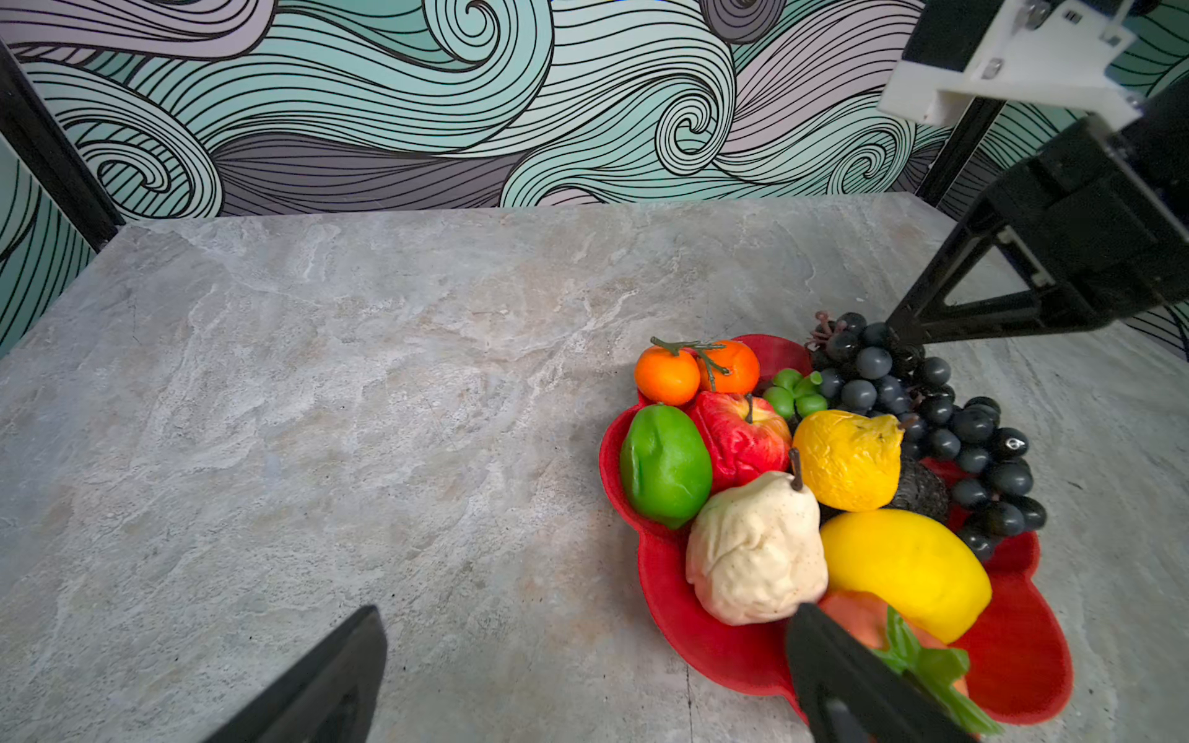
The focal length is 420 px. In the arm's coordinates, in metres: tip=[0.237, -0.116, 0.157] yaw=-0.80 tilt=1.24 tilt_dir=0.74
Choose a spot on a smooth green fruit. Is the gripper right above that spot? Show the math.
Smooth green fruit: pixel (666, 475)
Where the gripper would land: (556, 728)
Offset right in the picture ≈ 0.053 m
Offset up in the picture ≈ 0.095 m
Picture right, in the arm's axes = (cos(yaw), sin(yaw)) = (cos(-0.80), sin(-0.80)) = (0.697, -0.717)
Picture up, in the arm's axes = (-sin(yaw), cos(yaw)) = (0.717, 0.697)
Move = offset right × picture right + offset up × picture up = 0.053 × (0.697, -0.717) + 0.095 × (0.717, 0.697) = (0.105, 0.028) m
Goal = tip + move = (0.237, -0.116) + (0.105, 0.028) = (0.342, -0.088) m
Distance to move = √(0.105² + 0.028²) = 0.109 m
Lined up (within 0.02 m)? 0.109 ≥ 0.02, so no
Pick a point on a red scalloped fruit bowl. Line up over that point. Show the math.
Red scalloped fruit bowl: pixel (1022, 669)
Where the gripper would land: (556, 728)
Offset right in the picture ≈ 0.223 m
Offset up in the picture ≈ 0.016 m
Picture right, in the arm's axes = (cos(yaw), sin(yaw)) = (cos(-0.80), sin(-0.80)) = (0.697, -0.717)
Picture up, in the arm's axes = (-sin(yaw), cos(yaw)) = (0.717, 0.697)
Move = offset right × picture right + offset up × picture up = 0.223 × (0.697, -0.717) + 0.016 × (0.717, 0.697) = (0.167, -0.149) m
Goal = tip + move = (0.237, -0.116) + (0.167, -0.149) = (0.404, -0.265) m
Distance to move = √(0.167² + (-0.149)²) = 0.224 m
Already lined up (within 0.02 m)? 0.224 ≥ 0.02, so no
